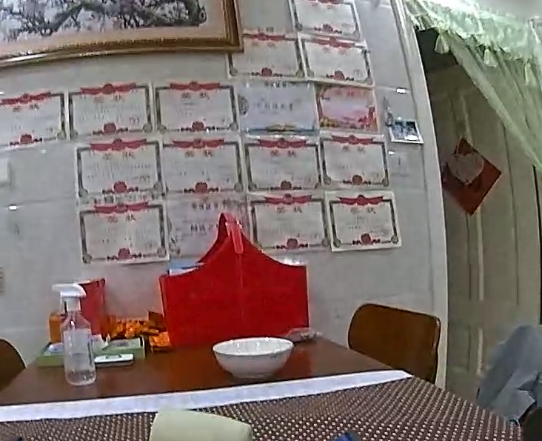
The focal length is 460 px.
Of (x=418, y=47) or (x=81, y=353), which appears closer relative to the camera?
(x=81, y=353)

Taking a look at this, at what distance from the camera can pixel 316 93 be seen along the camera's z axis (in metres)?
1.628

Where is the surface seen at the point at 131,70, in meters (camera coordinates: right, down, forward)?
(-0.444, -0.526, 1.451)

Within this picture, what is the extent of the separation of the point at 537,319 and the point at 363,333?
1387 mm

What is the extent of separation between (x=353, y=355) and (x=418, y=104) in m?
1.138

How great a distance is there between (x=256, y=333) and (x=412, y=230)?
768 mm

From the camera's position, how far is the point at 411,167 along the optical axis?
1.713m

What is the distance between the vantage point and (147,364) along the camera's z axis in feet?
3.346

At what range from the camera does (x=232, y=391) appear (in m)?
0.778

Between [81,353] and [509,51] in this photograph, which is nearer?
[81,353]

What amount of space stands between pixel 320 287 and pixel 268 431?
38.65 inches

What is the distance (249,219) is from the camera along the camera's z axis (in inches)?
59.47

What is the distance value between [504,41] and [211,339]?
1.976m

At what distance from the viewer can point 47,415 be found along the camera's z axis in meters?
0.643

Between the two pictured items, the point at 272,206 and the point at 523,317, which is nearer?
the point at 272,206

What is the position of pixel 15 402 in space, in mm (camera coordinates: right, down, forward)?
(-478, 331, 712)

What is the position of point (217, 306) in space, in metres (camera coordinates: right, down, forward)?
(-0.149, 0.239, 1.251)

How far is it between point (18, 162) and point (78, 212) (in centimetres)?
27.0

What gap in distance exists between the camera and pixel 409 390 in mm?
746

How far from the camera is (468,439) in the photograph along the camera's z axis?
517 mm

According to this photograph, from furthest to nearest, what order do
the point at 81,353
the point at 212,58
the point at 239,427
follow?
the point at 212,58 → the point at 81,353 → the point at 239,427

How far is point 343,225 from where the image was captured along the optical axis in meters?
1.604

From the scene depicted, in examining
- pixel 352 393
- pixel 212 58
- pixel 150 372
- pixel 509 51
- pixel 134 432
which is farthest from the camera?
pixel 509 51
